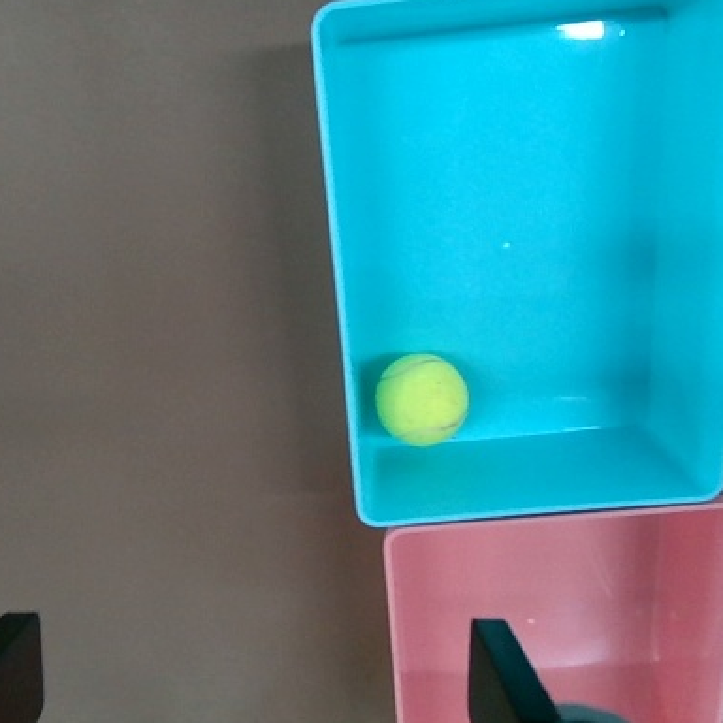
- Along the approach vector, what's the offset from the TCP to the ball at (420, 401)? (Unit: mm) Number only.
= 338
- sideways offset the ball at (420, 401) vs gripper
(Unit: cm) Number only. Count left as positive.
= -9.0
